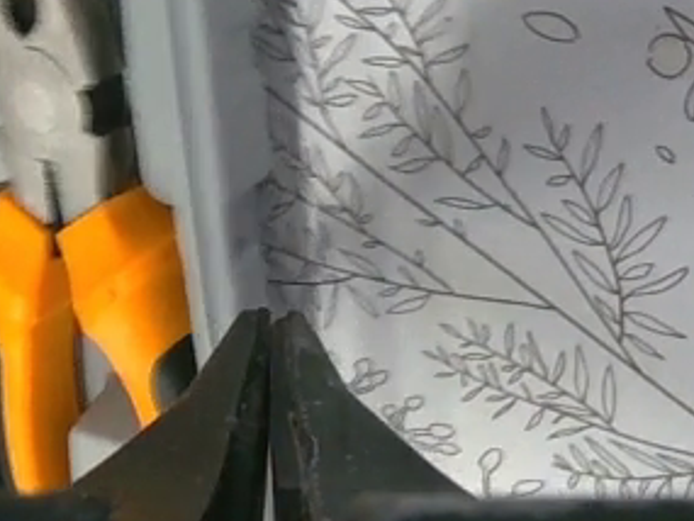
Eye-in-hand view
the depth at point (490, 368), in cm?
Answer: roughly 16.3cm
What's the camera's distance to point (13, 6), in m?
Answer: roughly 0.150m
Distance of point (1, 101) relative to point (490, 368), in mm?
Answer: roughly 94mm
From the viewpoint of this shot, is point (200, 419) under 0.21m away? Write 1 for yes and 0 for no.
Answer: 1
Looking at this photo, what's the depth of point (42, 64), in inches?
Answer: roughly 5.9in
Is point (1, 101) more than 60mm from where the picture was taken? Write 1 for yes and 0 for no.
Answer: 1
